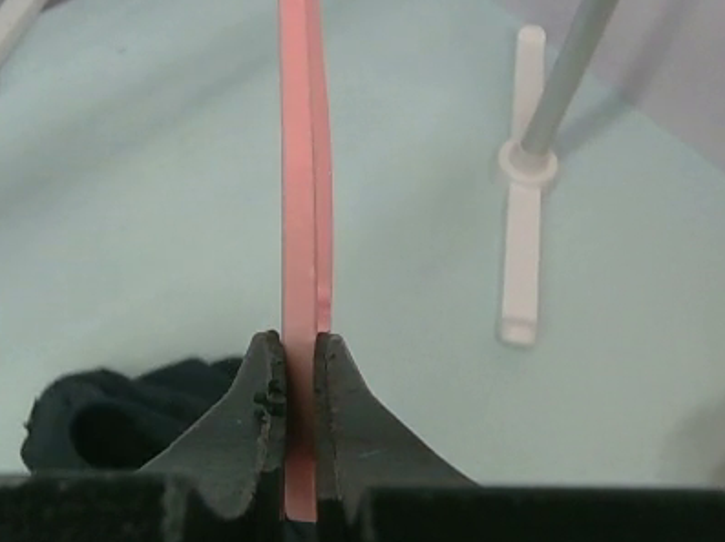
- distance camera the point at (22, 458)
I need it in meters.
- 0.474 meters.
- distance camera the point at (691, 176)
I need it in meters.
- 0.715 meters.
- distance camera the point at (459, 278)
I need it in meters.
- 0.631 meters.
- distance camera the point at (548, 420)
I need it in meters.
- 0.573 meters.
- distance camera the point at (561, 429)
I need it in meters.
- 0.570 meters.
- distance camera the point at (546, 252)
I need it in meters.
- 0.653 meters.
